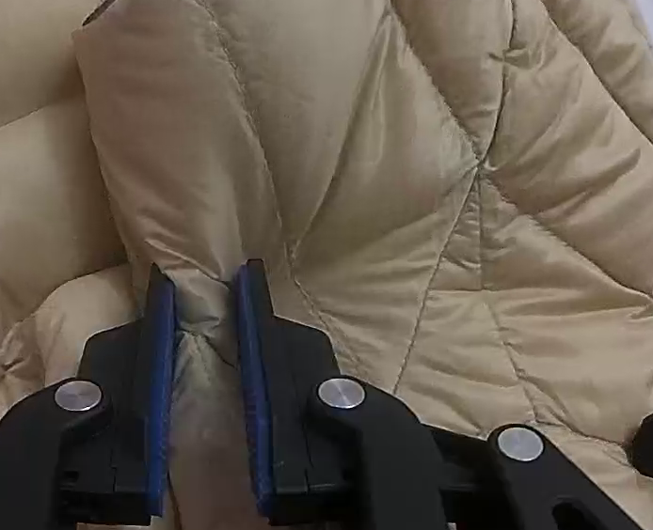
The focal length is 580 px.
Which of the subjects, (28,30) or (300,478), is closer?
(300,478)

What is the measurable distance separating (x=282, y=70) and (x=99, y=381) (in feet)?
0.22

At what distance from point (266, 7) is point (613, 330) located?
117mm

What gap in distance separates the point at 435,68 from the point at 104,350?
0.304 ft

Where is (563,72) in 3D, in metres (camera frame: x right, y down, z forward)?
(0.063, -0.045, 0.135)

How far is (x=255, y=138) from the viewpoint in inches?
4.33

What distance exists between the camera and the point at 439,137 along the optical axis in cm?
12.6

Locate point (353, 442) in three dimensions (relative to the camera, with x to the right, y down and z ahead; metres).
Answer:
(0.004, 0.024, 0.076)

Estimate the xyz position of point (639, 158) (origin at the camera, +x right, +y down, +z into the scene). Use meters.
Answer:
(0.091, -0.025, 0.149)

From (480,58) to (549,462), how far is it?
91 mm

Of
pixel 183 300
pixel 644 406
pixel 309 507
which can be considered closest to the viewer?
pixel 309 507

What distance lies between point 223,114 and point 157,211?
0.02 m

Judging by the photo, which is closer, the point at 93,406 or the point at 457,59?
the point at 93,406

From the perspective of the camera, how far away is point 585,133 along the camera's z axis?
139mm

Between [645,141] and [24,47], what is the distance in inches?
6.78

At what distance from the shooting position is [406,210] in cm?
12.6

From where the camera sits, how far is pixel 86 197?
0.395ft

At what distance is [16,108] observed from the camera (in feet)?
0.39

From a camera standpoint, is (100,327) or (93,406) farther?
(100,327)

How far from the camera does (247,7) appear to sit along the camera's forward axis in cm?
10.2

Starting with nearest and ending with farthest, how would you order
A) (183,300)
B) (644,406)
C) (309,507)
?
(309,507) < (183,300) < (644,406)

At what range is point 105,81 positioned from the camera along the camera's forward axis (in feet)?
0.35

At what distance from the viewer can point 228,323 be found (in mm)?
109
